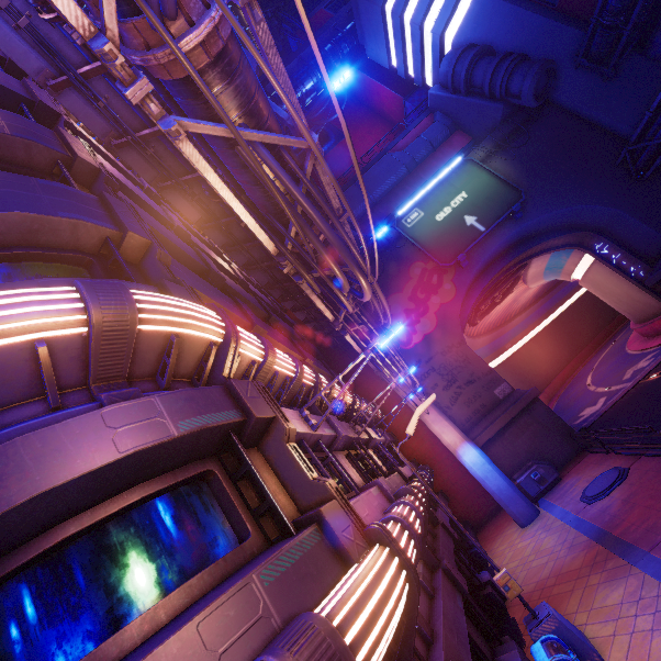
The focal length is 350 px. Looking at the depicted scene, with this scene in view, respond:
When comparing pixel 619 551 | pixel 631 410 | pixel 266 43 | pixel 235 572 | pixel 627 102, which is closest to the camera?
pixel 235 572

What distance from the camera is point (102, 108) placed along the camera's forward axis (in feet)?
27.3

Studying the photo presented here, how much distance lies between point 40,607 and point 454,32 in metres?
40.6

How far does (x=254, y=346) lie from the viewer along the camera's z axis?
7347 mm

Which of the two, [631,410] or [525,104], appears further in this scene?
[525,104]

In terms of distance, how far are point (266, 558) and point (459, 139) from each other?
34.2 metres

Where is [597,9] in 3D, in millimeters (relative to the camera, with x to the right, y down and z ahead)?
(16098, -19269, 21064)

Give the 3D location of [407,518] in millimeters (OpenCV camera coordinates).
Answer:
(1413, 3422, 6283)

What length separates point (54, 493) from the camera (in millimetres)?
3381

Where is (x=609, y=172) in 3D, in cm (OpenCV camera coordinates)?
(1886, -1059, 2342)

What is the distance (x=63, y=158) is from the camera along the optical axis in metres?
8.14

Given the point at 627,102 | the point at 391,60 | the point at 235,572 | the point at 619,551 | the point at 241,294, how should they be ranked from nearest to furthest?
the point at 235,572
the point at 619,551
the point at 241,294
the point at 627,102
the point at 391,60

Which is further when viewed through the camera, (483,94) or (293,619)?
(483,94)

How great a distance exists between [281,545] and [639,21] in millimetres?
32631

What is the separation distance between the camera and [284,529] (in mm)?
4581

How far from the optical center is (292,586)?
355 cm

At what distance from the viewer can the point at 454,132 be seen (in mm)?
30283

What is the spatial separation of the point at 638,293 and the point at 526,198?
12.7 metres

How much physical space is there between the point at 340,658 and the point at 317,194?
7.07 meters

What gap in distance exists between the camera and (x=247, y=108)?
5957 mm

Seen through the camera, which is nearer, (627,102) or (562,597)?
(562,597)

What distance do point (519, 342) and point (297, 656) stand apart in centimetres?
5995

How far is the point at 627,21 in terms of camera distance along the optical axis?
21.9 m
